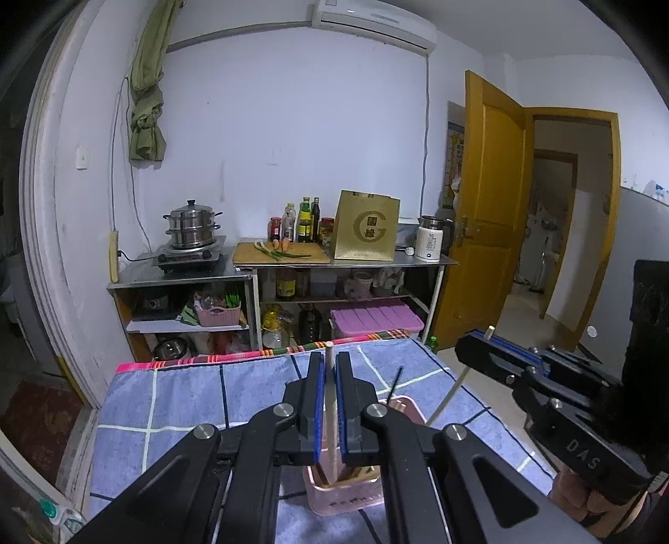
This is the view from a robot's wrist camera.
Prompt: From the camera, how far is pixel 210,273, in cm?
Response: 102.5 centimetres

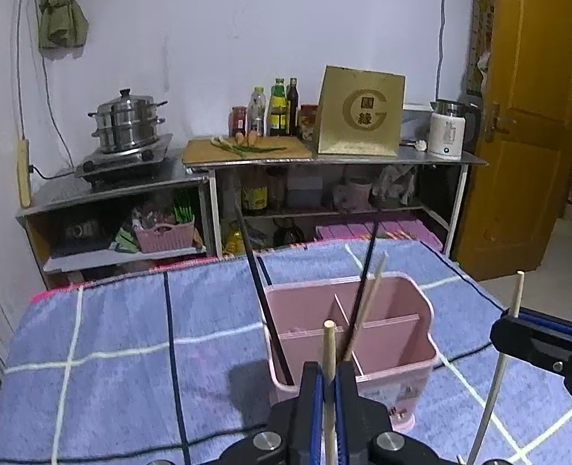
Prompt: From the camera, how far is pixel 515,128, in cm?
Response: 134.2 centimetres

